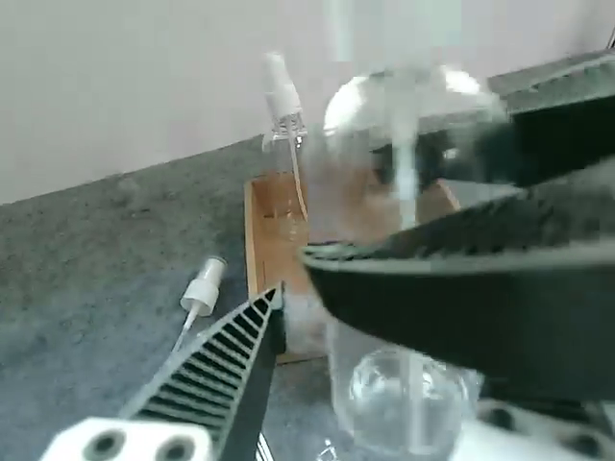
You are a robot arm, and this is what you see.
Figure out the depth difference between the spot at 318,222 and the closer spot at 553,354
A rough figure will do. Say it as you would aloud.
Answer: three hundred ten millimetres
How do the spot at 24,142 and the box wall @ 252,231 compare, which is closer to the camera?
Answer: the box wall @ 252,231
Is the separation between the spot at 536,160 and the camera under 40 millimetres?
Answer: no
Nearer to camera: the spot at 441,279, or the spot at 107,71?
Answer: the spot at 441,279
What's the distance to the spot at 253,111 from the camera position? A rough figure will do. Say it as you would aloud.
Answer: four hundred fifty-six millimetres
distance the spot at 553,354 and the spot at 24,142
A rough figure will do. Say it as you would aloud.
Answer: four hundred seventy-one millimetres
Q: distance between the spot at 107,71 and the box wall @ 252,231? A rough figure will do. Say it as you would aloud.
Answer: two hundred six millimetres
